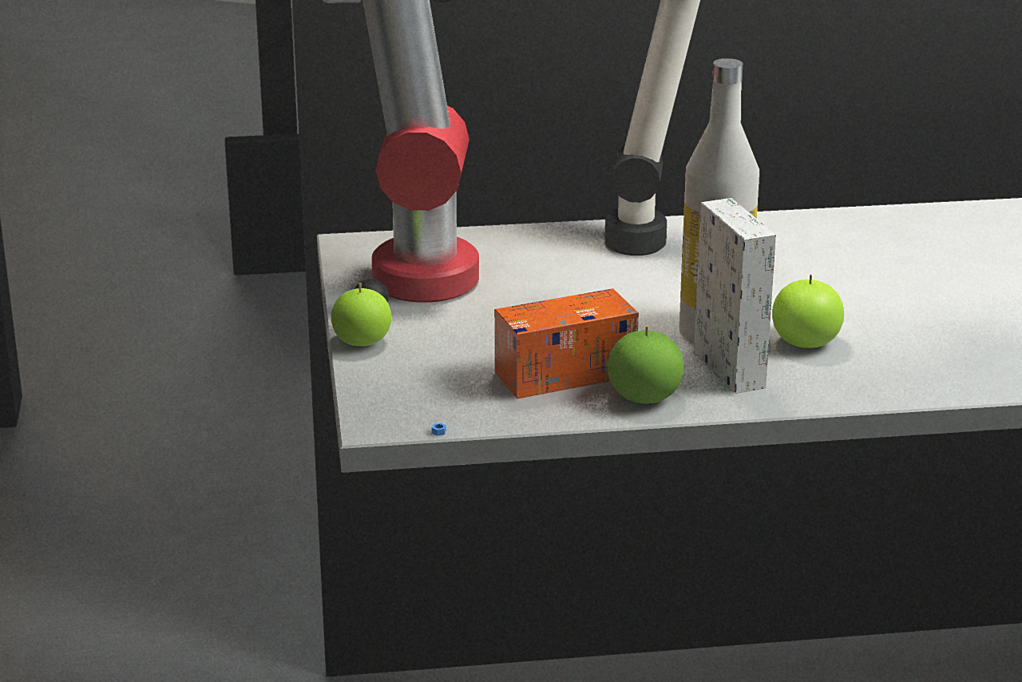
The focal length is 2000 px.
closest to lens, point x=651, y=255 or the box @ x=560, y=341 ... The box @ x=560, y=341
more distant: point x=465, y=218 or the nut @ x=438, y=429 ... Point x=465, y=218
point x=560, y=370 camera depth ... 2.02 m
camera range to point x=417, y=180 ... 2.16 m
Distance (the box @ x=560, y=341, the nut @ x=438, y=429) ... 0.16 m
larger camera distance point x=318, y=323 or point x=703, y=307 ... Point x=318, y=323
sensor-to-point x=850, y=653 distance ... 3.06 m
